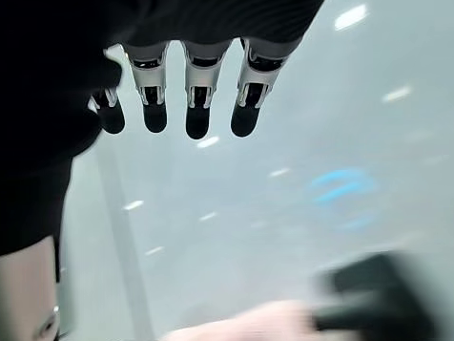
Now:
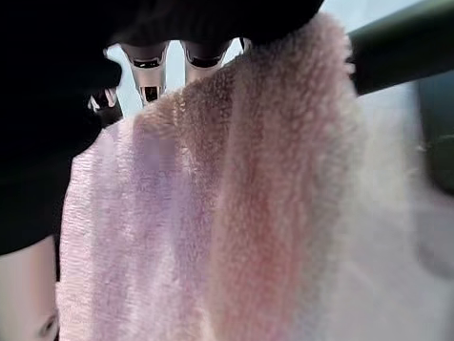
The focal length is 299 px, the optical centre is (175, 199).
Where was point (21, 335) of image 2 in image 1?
on the gripper
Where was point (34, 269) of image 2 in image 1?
on the gripper
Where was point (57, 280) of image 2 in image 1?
on the gripper
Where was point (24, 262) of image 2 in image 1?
on the gripper
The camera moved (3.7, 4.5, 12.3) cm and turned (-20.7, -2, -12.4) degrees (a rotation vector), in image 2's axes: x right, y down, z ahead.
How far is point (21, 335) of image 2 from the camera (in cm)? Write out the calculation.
In image 1: it moves with the camera, so can't triangulate
Estimated depth ≈ 7.2 cm
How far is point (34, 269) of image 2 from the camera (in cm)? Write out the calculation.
In image 1: it moves with the camera, so can't triangulate
Estimated depth ≈ 6.7 cm
